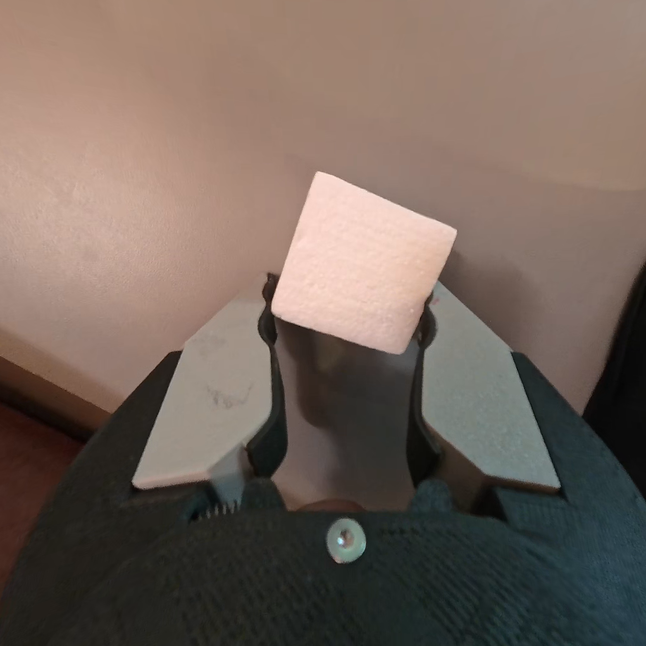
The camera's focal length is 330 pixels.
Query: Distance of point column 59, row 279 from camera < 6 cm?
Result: no
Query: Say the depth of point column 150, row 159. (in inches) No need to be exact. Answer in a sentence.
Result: Seen from the camera, point column 150, row 159 lies at a depth of 6 in.
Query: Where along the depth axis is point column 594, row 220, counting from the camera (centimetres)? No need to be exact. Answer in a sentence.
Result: Relative to the camera, point column 594, row 220 sits at a depth of 17 cm.
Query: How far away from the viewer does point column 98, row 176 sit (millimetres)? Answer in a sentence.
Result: The camera is separated from point column 98, row 176 by 141 mm.
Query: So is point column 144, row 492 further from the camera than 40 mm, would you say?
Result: yes
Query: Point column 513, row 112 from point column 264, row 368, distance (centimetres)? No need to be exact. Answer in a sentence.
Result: The real-world distance between point column 513, row 112 and point column 264, row 368 is approximately 17 cm.
